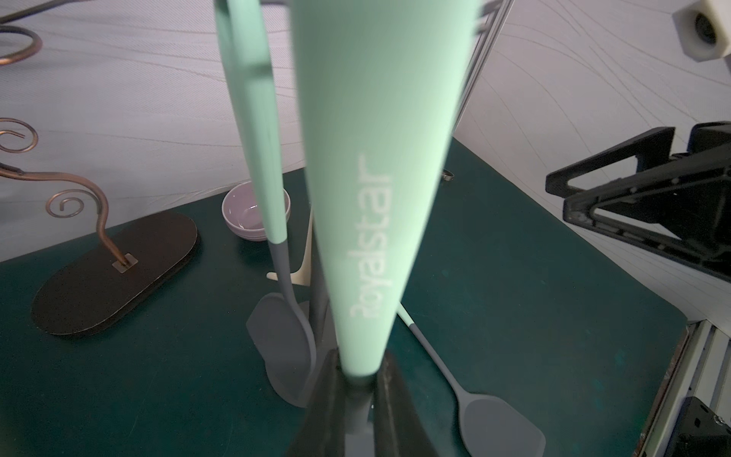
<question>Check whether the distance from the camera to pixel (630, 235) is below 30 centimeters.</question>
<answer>Yep</answer>
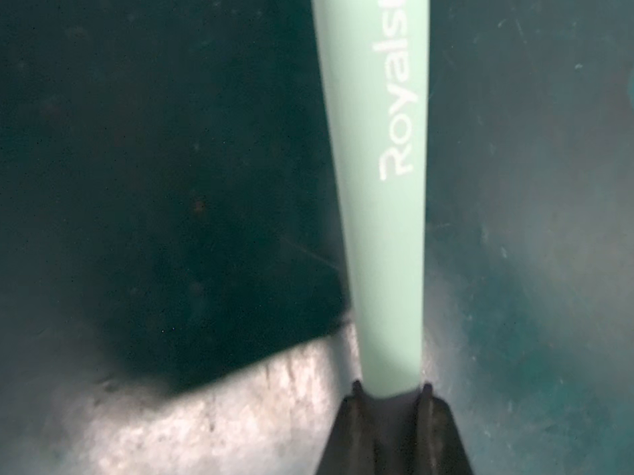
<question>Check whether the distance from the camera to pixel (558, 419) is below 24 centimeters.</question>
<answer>Yep</answer>
